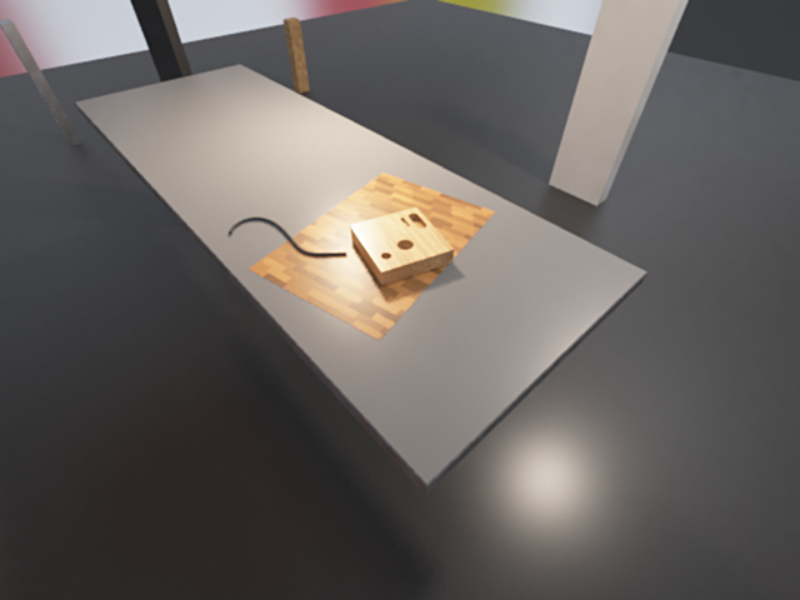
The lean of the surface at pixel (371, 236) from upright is 90°.
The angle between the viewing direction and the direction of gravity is 44°.
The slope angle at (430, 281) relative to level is 1°.
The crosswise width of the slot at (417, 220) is 0.021 m.
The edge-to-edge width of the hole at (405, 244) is 0.029 m.
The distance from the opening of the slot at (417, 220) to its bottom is 0.013 m.
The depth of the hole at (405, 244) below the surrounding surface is 0.021 m.
